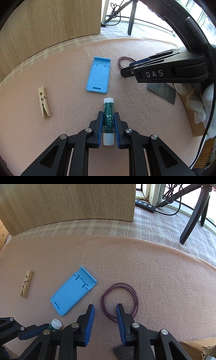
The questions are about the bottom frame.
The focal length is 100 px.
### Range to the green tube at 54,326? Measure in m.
0.107 m.

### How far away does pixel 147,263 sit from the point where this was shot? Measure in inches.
5.6 in.

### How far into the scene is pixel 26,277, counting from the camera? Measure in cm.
14.9 cm.

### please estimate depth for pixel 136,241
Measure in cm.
15.6 cm.

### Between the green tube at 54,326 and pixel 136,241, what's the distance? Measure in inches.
7.4 in.

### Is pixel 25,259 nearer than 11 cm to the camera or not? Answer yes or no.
No.

